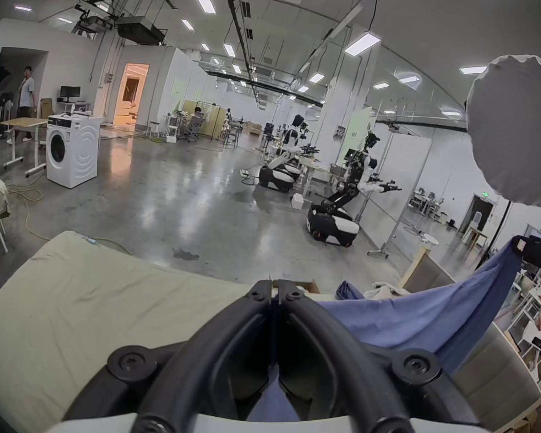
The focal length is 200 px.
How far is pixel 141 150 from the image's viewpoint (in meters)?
3.826

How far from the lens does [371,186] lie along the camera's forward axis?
2277 millimetres

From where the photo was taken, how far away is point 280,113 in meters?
6.416

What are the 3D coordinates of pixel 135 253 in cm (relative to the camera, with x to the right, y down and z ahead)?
(-109.4, 32.8, 139.8)

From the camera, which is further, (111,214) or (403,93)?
(403,93)

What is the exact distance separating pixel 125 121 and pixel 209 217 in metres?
5.947

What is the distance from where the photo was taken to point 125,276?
0.700 m

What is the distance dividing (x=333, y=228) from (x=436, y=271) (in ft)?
5.481

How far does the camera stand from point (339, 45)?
4432 mm

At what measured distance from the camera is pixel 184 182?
3.037m

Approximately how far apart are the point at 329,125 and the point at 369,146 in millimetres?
3518

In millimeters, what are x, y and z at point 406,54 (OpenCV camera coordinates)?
(4388, -5050, 4001)

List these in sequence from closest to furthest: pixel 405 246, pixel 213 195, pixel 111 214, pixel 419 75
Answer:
pixel 111 214, pixel 213 195, pixel 405 246, pixel 419 75

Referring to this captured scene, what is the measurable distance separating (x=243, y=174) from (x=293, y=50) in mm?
5233

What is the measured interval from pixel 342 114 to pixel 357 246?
13.925 ft

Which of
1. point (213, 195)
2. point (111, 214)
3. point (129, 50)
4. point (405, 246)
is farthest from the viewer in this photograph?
point (129, 50)

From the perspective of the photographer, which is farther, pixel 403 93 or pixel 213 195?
pixel 403 93

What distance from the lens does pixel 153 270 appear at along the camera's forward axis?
0.802m

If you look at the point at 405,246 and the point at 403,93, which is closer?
the point at 405,246

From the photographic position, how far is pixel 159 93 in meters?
4.892

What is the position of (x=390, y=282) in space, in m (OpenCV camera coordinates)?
(1.456, 0.840, 2.120)

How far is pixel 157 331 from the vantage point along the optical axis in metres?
0.565

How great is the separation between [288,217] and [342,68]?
498.6 centimetres
